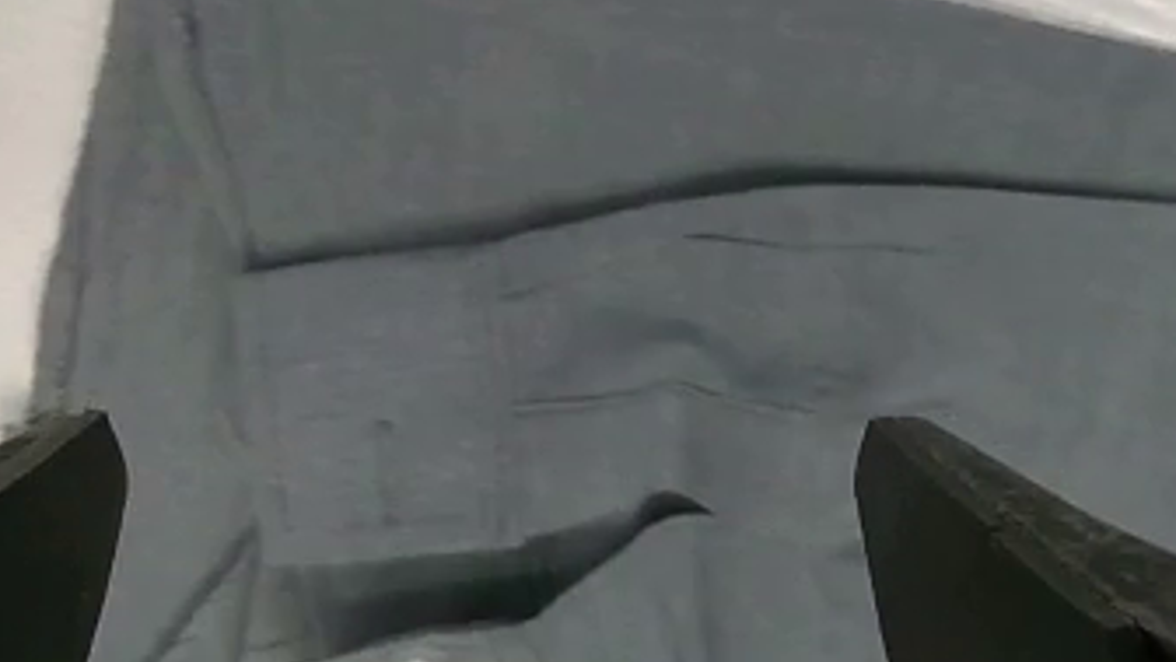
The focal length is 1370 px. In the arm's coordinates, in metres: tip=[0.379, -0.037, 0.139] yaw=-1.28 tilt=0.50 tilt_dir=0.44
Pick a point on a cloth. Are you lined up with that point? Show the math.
Cloth: pixel (509, 253)
Where the gripper would land: (558, 132)
Gap right in the image: about -0.010 m
Gap up in the image: about -0.025 m
Image right, in the arm's axes = (cos(yaw), sin(yaw)) = (cos(-1.28), sin(-1.28)) = (0.287, -0.958)
Image up, in the arm's axes = (-sin(yaw), cos(yaw)) = (0.958, 0.287)
Move = gap right * image right + gap up * image up = -0.010 * (0.287, -0.958) + (-0.025) * (0.958, 0.287) = (-0.027, 0.002) m
Goal = tip + move = (0.379, -0.037) + (-0.027, 0.002) = (0.352, -0.035) m
Distance to move = sqrt((-0.027)^2 + 0.002^2) = 0.027 m
Lined up (within 0.02 m)? 0.027 >= 0.02, so no
